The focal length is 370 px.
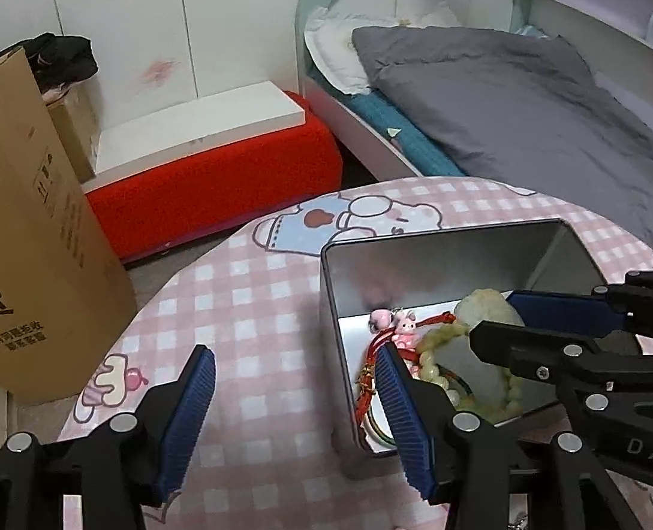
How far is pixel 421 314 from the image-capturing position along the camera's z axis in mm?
213

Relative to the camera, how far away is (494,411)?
15.6 cm

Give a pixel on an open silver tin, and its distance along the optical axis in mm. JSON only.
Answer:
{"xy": [443, 239], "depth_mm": 171}

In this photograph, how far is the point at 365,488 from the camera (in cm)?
15.3

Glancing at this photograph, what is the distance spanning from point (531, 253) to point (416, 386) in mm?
142

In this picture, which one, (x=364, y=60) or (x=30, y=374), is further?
(x=364, y=60)

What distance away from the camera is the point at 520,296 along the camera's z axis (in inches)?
6.11

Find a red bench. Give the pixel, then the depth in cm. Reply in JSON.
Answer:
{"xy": [208, 176], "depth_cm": 97.7}

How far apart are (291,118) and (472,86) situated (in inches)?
21.15

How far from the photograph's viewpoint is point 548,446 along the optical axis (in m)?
0.067

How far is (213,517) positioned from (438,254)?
170mm

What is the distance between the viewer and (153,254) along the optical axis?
3.782 feet

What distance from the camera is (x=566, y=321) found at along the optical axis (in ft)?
0.454

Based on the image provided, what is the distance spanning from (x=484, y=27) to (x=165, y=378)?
1.852 meters

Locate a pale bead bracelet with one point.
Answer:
(436,361)

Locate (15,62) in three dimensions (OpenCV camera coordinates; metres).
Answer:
(-0.591, -0.394, 0.441)

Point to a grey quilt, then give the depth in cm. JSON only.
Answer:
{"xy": [532, 109], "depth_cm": 84.3}

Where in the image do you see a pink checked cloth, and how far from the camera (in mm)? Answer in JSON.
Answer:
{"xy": [268, 517], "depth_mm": 142}

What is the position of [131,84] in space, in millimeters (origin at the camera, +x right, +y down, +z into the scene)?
(-627, -592, 983)

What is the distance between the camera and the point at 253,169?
3.380 feet

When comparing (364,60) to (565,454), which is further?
(364,60)

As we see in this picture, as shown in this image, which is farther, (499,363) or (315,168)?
(315,168)

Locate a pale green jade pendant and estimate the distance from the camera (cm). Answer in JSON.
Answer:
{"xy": [482, 304], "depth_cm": 15.5}
